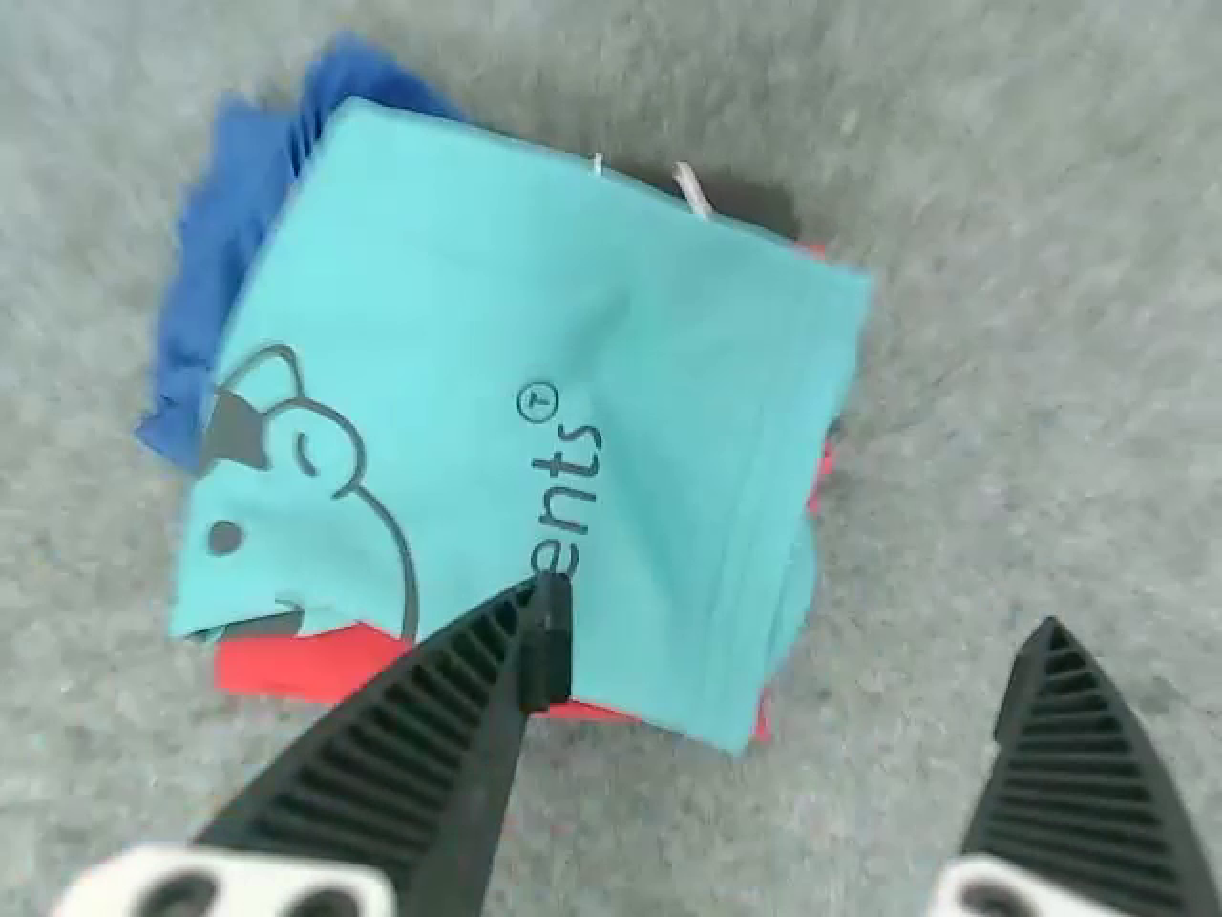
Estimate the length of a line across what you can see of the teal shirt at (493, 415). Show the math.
Physical span ≈ 15.9 cm
Edge pixels: (218, 358), (813, 481)
Apparent span = sqrt((813 - 218)^2 + (481 - 358)^2) = 608 px
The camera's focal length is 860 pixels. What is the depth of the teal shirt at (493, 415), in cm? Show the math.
Distance from the camera = focal length * physical span / apparent span = 860 * 15.9 / 608 = 22.5 cm
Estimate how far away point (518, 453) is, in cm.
22.3
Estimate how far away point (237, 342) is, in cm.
22.7
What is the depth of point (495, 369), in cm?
22.5
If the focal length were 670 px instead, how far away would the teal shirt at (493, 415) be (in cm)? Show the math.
Distance from the camera = focal length * physical span / apparent span = 670 * 15.9 / 608 = 17.5 cm
